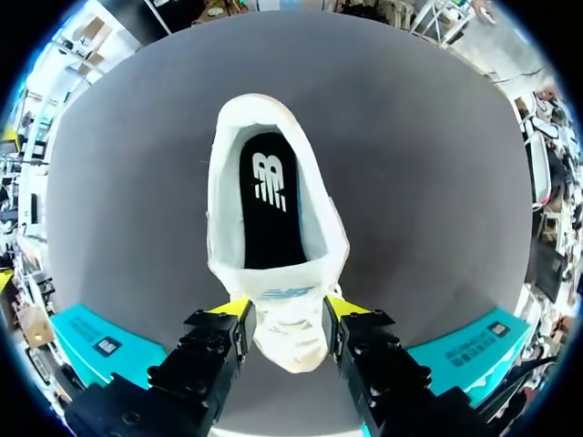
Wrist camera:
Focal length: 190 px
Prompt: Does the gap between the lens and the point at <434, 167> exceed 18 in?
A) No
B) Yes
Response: A

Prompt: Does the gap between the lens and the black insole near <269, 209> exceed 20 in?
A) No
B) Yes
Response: A

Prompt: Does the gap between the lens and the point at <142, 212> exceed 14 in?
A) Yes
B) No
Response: B

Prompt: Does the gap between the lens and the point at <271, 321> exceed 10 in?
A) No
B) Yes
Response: A

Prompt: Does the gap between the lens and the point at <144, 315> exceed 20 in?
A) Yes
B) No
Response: B

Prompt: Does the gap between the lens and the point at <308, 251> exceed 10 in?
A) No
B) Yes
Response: A

